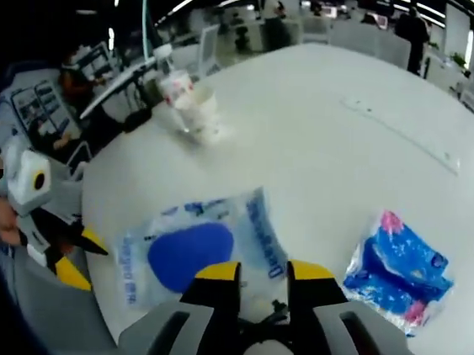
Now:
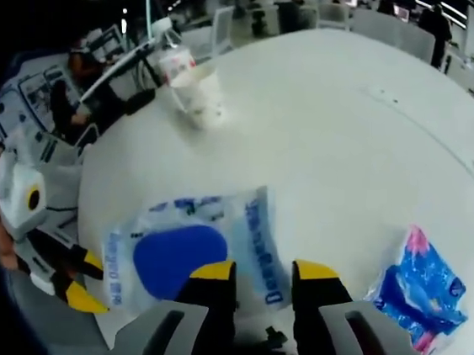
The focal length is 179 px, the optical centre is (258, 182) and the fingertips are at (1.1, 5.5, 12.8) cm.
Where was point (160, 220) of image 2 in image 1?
[172, 222]
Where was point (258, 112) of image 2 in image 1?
[250, 127]
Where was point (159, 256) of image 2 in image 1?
[172, 253]
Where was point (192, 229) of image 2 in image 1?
[201, 227]
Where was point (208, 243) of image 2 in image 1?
[216, 237]
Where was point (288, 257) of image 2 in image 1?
[285, 238]
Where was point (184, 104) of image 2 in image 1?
[187, 124]
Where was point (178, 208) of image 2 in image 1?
[187, 211]
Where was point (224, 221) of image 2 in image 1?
[229, 218]
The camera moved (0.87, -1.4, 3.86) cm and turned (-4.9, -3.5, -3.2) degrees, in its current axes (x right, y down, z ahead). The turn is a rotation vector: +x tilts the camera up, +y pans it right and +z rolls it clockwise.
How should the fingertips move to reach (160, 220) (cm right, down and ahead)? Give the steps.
Same point in image 1: (172, 222)
Lens distortion: too large to triangulate
Depth by eye ≈ 16.6 cm
Right of the camera ≈ -10.4 cm
Down from the camera ≈ 4.1 cm
Offset = (right, down, depth) - fingertips = (-10.4, 4.1, 16.6) - (1.1, 5.5, 12.8) = (-11.5, -1.4, 3.8) cm
Between the fingers? no
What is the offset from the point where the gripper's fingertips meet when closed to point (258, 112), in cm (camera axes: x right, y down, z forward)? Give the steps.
Same point in image 1: (250, 127)
Lens distortion: small
With the camera's turn undone = (250, 127) rotated by (4.9, 3.5, 3.2) degrees = (264, 110)
Parallax in x = 264 - 258 = 6 px, too small to triangulate
Depth by eye ≈ 24.4 cm
Right of the camera ≈ -0.1 cm
Down from the camera ≈ -10.0 cm
Offset = (right, down, depth) - fingertips = (-0.1, -10.0, 24.4) - (1.1, 5.5, 12.8) = (-1.2, -15.5, 11.6) cm
Between the fingers? no
